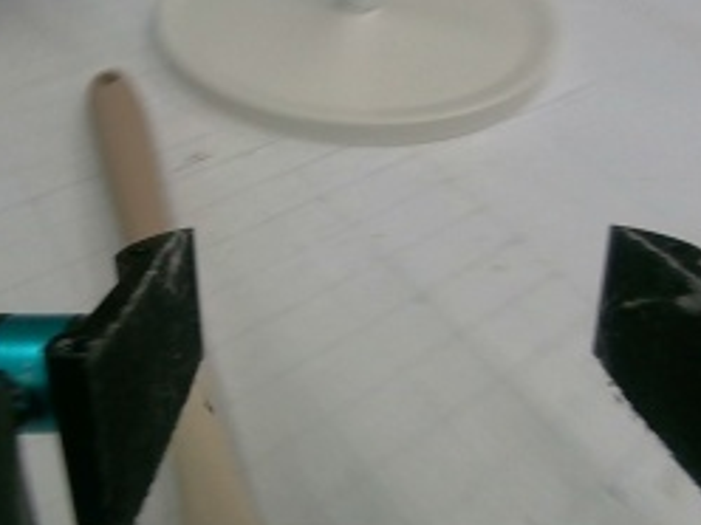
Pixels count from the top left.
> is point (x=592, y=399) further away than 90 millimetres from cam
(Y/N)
Y.
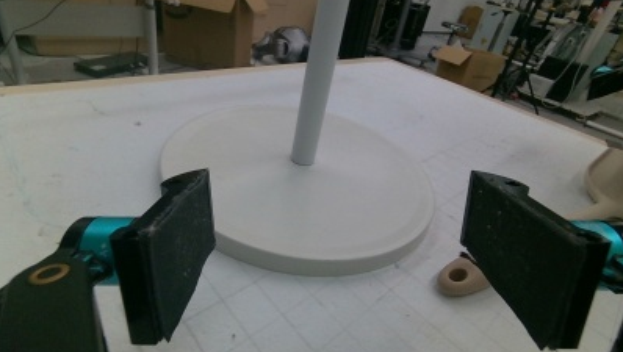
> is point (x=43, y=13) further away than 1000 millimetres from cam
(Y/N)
Y.
